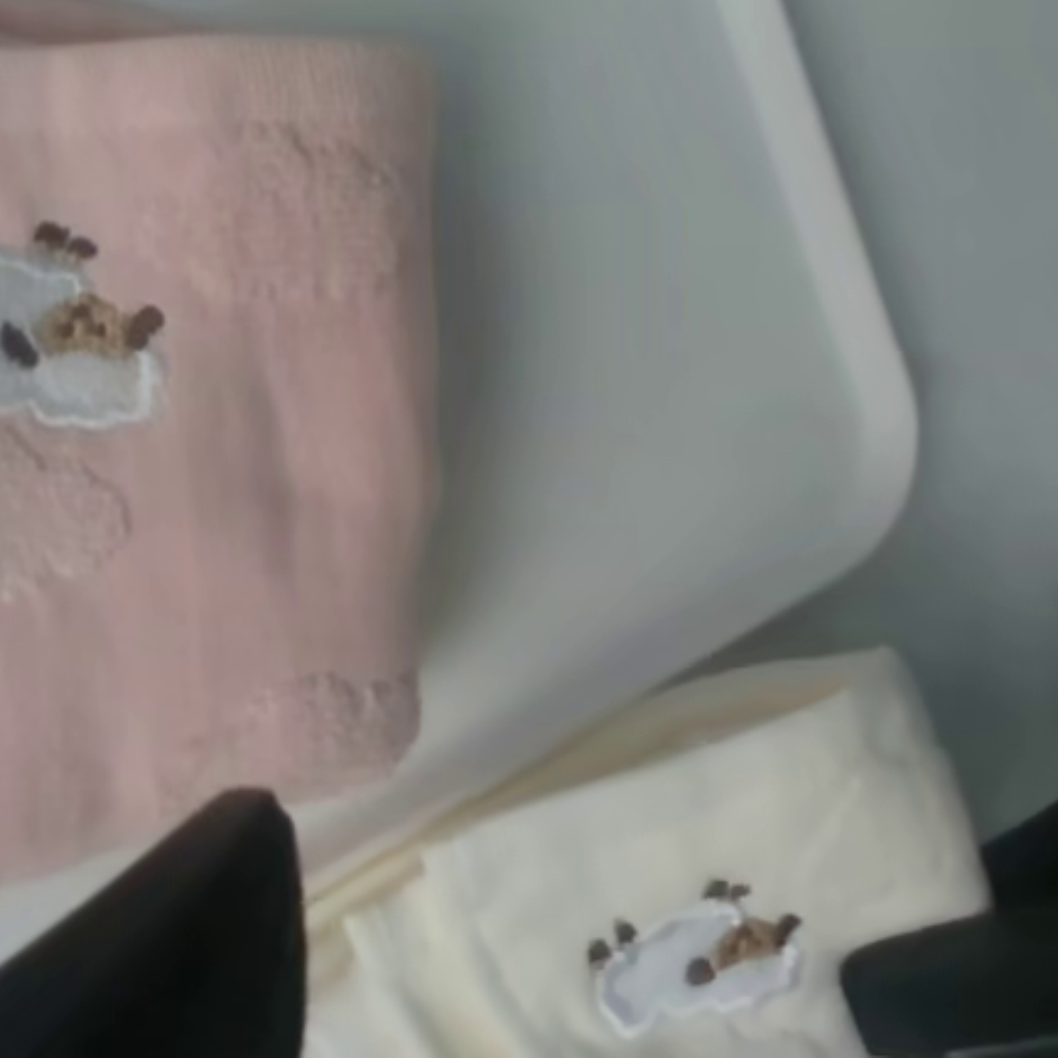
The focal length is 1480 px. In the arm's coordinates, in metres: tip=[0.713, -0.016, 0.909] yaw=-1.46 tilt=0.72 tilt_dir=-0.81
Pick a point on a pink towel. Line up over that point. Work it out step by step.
Pink towel: at (168, 393)
Spot straight below the gripper: (265, 686)
Error right in the picture ~ -0.015 m
Error up in the picture ~ 0.043 m
Picture right, in the arm's axes = (cos(yaw), sin(yaw)) = (cos(-1.46), sin(-1.46)) = (0.111, -0.994)
Picture up, in the arm's axes = (-sin(yaw), cos(yaw)) = (0.994, 0.111)
Move = error right * picture right + error up * picture up = -0.015 * (0.111, -0.994) + 0.043 * (0.994, 0.111) = (0.041, 0.020) m
New position = tip + move = (0.713, -0.016) + (0.041, 0.020) = (0.754, 0.004) m
Length of the move = sqrt(0.041**2 + 0.020**2) = 0.046 m
Lined up already (within 0.02 m)? 0.046 >= 0.02, so no
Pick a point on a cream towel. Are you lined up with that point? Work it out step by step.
Cream towel: at (735, 887)
Spot straight below the gripper: (265, 686)
Error right in the picture ~ 0.103 m
Error up in the picture ~ -0.052 m
Picture right, in the arm's axes = (cos(yaw), sin(yaw)) = (cos(-1.46), sin(-1.46)) = (0.111, -0.994)
Picture up, in the arm's axes = (-sin(yaw), cos(yaw)) = (0.994, 0.111)
Move = error right * picture right + error up * picture up = 0.103 * (0.111, -0.994) + (-0.052) * (0.994, 0.111) = (-0.040, -0.108) m
New position = tip + move = (0.713, -0.016) + (-0.040, -0.108) = (0.673, -0.124) m
Length of the move = sqrt((-0.040)**2 + (-0.108)**2) = 0.115 m
Lined up (within 0.02 m)? 0.115 >= 0.02, so no
